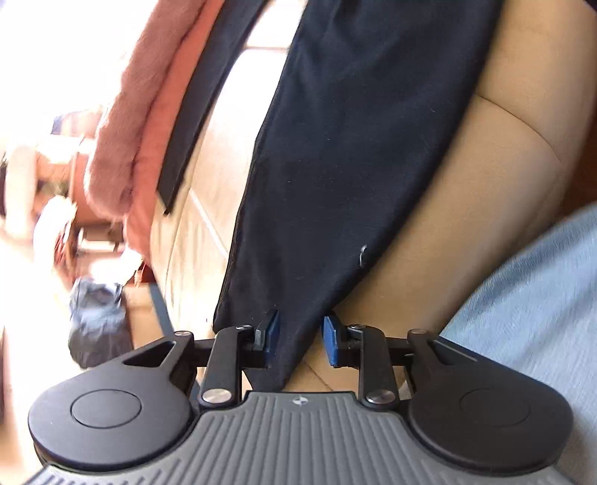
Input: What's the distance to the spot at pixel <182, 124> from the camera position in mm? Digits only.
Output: 379
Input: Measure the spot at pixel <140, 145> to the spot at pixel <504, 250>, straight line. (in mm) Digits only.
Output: 567
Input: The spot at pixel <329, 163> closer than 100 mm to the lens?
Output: no
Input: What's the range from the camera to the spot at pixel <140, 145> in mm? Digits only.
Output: 448
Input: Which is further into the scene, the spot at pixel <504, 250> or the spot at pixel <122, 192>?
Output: spot at pixel <122, 192>
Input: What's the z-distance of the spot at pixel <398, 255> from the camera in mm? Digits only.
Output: 138
